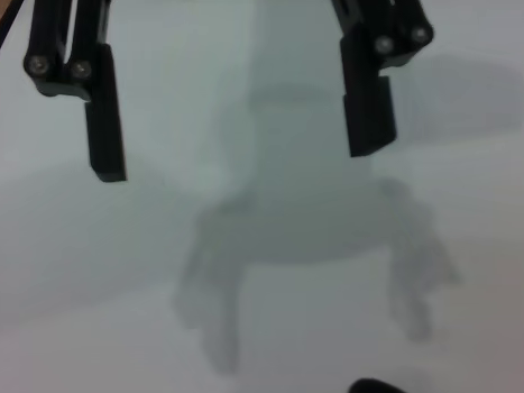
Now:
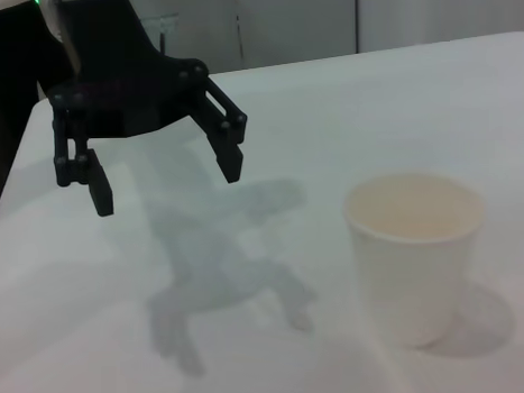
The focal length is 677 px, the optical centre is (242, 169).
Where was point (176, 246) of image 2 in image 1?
[270, 102]
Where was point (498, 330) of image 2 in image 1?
out of view
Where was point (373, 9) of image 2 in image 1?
out of view
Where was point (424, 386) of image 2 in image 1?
out of view
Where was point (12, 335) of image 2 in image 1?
[18, 205]
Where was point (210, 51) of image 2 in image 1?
out of view
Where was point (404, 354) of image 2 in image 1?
out of view
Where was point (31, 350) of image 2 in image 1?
[39, 239]
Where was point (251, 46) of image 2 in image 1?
out of view
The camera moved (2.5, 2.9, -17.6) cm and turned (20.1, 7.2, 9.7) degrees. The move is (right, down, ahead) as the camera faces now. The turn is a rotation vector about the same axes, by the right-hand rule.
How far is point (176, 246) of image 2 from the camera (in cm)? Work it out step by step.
In image 1: (270, 102)
Lens distortion: small
Corrected for the turn = (270, 102) rotated by (-20.1, -7.2, -9.7) degrees = (193, 346)
Parallax in y = 346 - 246 = 100 px
Pixels from centre = 346 - 169 = 177 px
Depth = (focal length * move down - pixels from centre * move ahead) / parallax = (677 * 2.9 - 177 * (-17.6)) / 100 = (1963.3 - (-3115.2)) / 100 = 5078.5 / 100 = 50.8 cm
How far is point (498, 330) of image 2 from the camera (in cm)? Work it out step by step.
In image 1: out of view, so can't triangulate
Estimated depth ~ 40.7 cm
